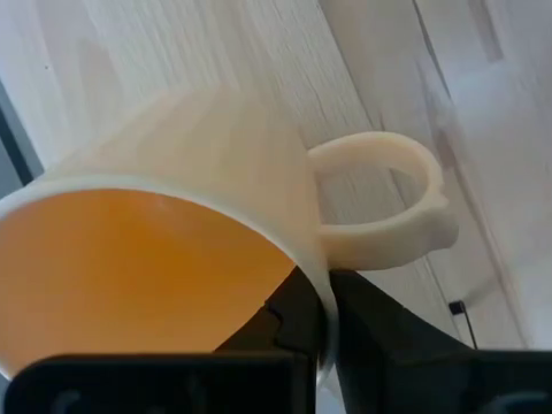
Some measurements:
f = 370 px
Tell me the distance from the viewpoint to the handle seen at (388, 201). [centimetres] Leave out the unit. 17.6
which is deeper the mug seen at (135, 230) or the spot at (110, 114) spot at (110, 114)
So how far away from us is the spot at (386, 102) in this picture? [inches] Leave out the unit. 11.9
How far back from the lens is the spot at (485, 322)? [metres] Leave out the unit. 0.310
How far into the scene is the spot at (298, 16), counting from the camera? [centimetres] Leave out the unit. 17.1
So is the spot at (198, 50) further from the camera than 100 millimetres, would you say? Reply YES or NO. YES
